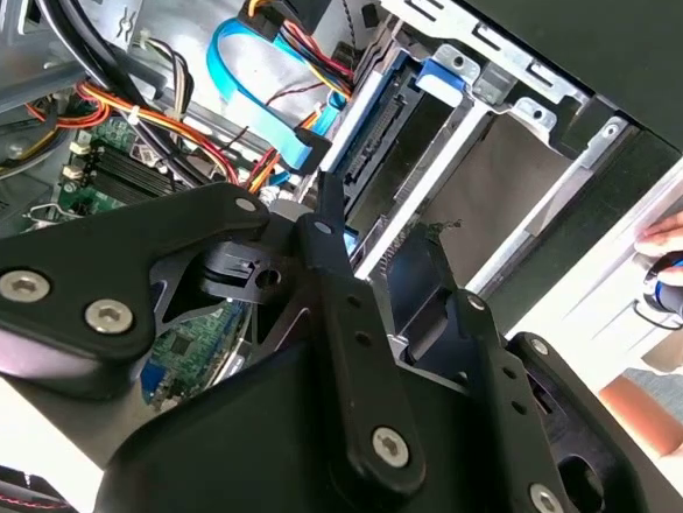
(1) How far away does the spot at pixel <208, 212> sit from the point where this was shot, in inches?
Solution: approximately 3.9 in
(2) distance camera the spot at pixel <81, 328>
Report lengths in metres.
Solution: approximately 0.062 m
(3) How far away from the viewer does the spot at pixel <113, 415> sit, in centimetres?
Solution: approximately 6.5 cm
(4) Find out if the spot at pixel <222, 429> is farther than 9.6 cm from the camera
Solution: no
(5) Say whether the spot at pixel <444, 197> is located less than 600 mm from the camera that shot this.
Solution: yes
